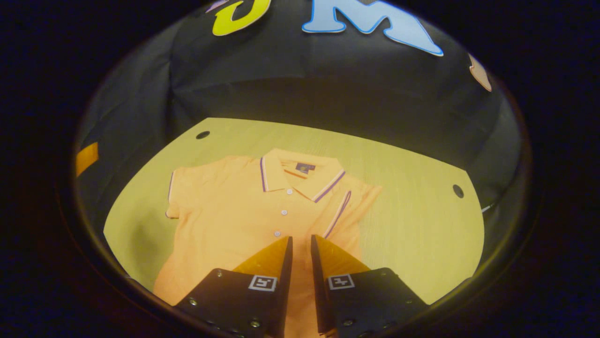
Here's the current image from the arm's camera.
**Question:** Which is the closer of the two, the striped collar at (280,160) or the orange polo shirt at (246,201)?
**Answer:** orange polo shirt

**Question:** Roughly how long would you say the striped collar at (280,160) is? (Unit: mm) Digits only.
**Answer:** 159

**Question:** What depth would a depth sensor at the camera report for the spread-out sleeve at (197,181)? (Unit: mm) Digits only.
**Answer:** 259

